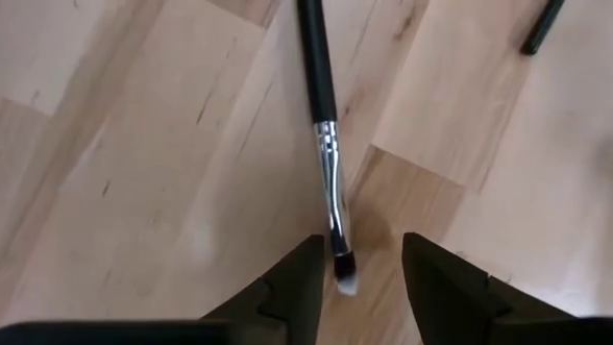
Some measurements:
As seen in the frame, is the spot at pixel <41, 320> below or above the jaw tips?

below

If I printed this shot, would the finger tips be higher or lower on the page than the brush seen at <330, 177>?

lower

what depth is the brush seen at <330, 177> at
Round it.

about 10 cm

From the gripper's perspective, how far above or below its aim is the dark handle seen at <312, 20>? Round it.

up by 7 cm

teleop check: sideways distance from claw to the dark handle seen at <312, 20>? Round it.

left by 2 cm

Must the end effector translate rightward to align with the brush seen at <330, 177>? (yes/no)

no

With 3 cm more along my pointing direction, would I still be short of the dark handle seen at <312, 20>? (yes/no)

no

